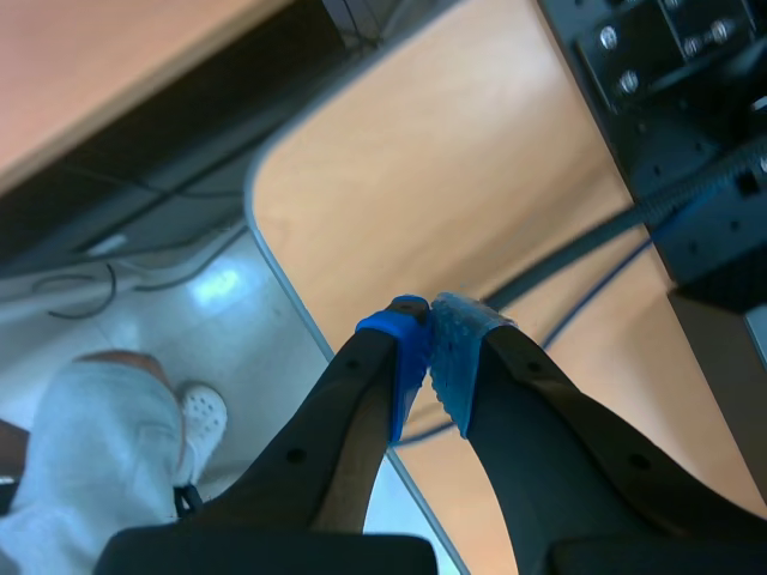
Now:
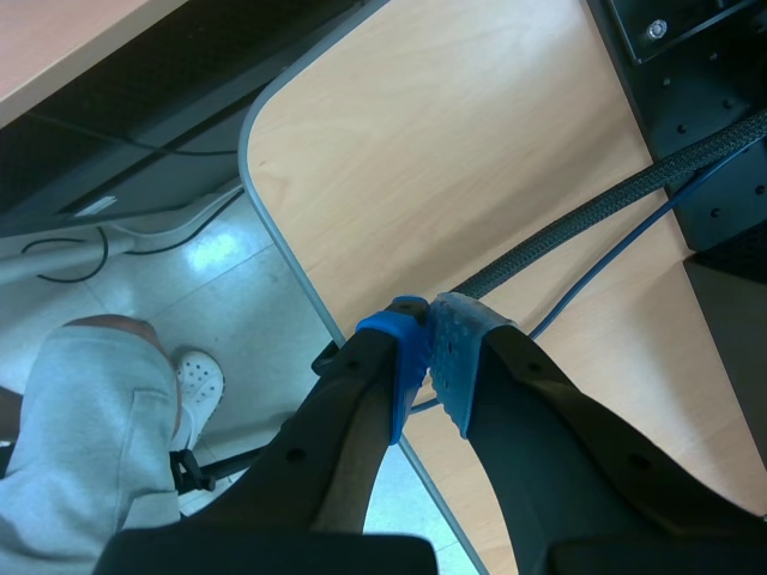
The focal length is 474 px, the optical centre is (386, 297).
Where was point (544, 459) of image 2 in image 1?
on the gripper
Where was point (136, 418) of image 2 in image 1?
[141, 453]
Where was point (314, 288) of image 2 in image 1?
[315, 323]
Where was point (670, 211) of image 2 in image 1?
[652, 245]
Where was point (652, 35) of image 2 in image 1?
[625, 88]
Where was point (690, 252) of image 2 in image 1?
[673, 284]
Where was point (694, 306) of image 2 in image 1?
[680, 335]
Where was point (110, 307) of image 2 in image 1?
[117, 342]
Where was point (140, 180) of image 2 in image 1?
[150, 220]
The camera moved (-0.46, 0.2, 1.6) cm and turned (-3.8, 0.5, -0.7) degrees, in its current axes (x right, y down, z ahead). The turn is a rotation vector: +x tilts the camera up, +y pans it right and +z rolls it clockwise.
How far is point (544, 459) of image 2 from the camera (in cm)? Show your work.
In image 1: it moves with the camera, so can't triangulate
Estimated depth: about 7.9 cm
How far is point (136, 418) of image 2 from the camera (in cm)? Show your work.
In image 1: (141, 453)
Lens distortion: small
Without the rotation = (141, 453) rotated by (3.8, -0.5, 0.7) degrees = (139, 417)
Shift in x = 139 - 136 = 3 px, too small to triangulate
Estimated depth: about 61.3 cm
